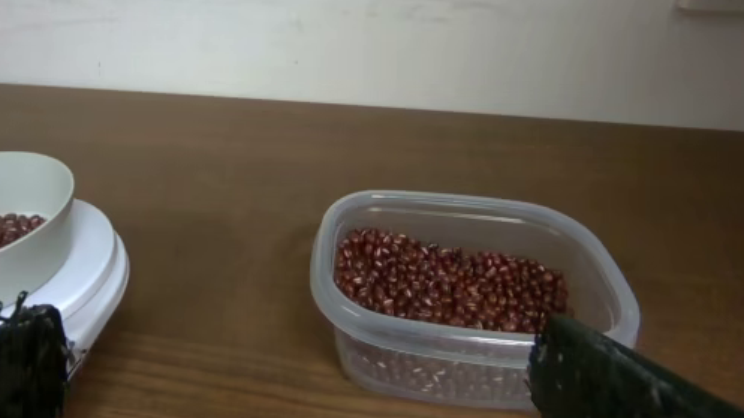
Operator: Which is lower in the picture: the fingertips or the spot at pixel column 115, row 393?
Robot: the spot at pixel column 115, row 393
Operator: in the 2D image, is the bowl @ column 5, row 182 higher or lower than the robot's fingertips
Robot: higher
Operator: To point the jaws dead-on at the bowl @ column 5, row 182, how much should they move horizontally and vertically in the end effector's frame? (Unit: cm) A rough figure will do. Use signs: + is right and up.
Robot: [-21, -8]
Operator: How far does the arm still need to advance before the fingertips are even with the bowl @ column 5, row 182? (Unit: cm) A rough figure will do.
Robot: 22
